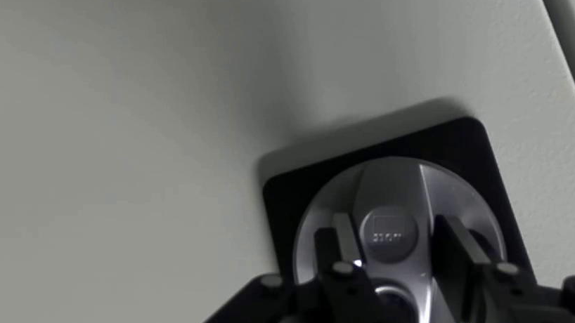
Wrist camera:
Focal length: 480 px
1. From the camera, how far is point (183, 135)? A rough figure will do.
It's roughly 22 centimetres from the lens.
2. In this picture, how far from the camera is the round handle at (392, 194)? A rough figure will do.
I'd say 17 centimetres.
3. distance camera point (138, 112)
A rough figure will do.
Close to 23 centimetres.
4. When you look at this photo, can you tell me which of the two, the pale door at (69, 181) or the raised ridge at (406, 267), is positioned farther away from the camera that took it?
The pale door is farther.
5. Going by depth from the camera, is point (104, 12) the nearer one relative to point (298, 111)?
No.
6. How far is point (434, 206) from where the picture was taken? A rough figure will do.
17 centimetres or so.
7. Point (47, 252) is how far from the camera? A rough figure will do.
I'd estimate 23 centimetres.
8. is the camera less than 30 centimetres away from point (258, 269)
Yes.
